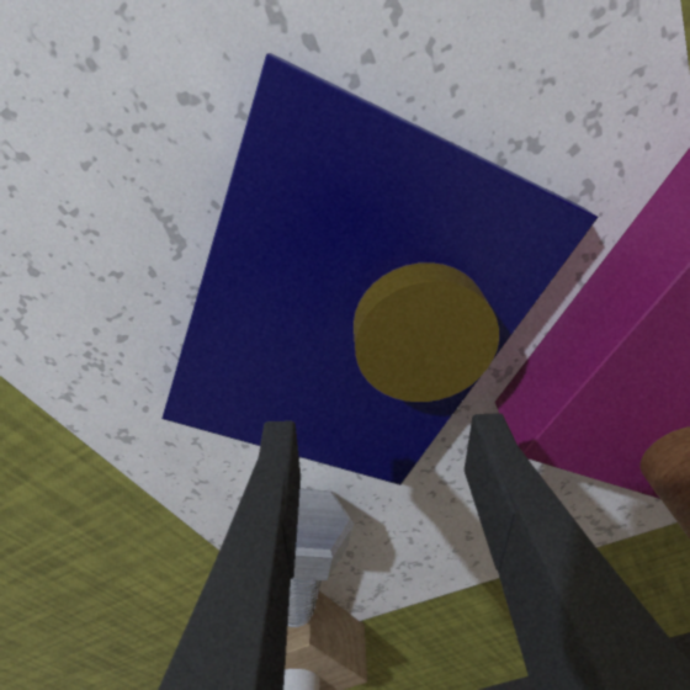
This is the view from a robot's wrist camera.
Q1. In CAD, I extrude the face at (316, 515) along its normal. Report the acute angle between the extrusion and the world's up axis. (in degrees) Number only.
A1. 90

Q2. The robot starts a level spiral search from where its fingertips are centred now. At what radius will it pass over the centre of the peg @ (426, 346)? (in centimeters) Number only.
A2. 2

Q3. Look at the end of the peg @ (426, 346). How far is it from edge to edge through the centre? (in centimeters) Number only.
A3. 4

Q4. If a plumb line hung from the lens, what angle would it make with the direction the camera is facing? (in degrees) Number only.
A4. 33

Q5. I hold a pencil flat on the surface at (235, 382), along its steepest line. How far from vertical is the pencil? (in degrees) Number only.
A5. 90

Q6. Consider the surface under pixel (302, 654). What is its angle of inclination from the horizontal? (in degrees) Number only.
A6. 1

